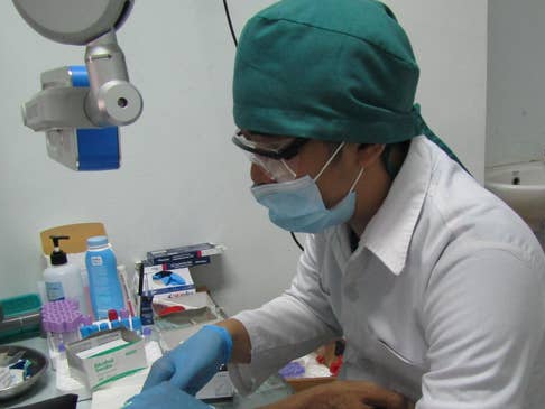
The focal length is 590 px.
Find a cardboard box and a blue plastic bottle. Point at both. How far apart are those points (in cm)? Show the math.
Cardboard box: at (105, 356), depth ≈ 81.2 cm
Blue plastic bottle: at (103, 277), depth ≈ 104.1 cm
Offset in the image plane ≈ 11.7 cm
Depth offset = 104.1 - 81.2 = 22.9 cm
Total distance = √(offset in the image plane² + depth offset²) = √(11.7² + 22.9²) = 25.7 cm
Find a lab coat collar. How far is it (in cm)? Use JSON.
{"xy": [402, 207], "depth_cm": 72.2}
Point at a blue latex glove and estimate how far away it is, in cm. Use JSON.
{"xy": [192, 361], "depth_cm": 75.6}
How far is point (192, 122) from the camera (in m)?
1.282
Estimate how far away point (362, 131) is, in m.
0.681
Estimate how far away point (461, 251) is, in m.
0.650
